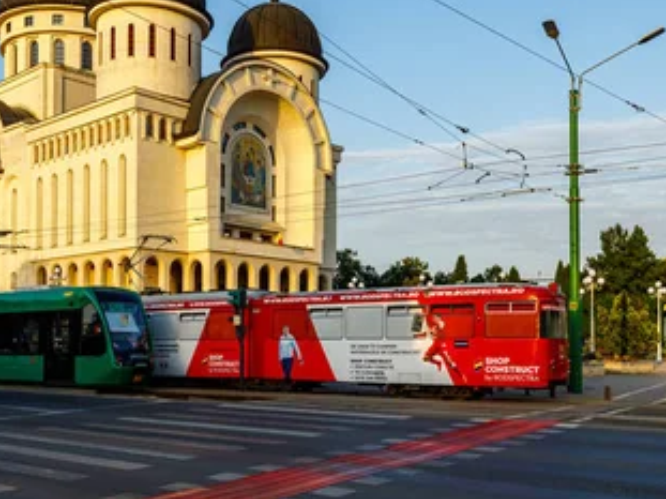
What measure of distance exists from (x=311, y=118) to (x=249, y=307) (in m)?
32.6

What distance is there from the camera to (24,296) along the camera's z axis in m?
30.2

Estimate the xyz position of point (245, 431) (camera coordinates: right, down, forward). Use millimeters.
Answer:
(-1546, 3170, 17388)

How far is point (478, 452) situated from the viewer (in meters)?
14.4

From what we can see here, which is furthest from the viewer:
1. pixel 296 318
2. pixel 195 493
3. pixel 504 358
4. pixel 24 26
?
pixel 24 26

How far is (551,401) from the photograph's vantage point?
2521cm

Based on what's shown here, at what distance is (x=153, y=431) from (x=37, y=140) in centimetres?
4659

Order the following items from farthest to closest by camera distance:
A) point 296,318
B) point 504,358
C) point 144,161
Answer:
point 144,161
point 296,318
point 504,358

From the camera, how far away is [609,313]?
59.2m

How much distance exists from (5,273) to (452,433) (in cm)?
4981

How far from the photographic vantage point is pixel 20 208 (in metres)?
61.2

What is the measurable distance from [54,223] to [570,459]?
4892 centimetres

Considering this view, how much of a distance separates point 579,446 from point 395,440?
9.37 feet

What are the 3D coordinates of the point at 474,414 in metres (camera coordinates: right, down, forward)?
(3.03, 3.53, 21.52)

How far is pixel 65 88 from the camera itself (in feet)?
207

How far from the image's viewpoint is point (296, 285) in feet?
198

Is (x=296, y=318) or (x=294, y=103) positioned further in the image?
(x=294, y=103)

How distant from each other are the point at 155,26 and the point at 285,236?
600 inches

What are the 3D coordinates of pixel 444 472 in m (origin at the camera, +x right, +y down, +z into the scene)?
(1.38, 2.76, 12.47)

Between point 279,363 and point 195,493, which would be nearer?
point 195,493

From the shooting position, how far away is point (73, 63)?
6576 centimetres

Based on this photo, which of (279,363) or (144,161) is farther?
(144,161)

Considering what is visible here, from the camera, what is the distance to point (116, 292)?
95.0ft
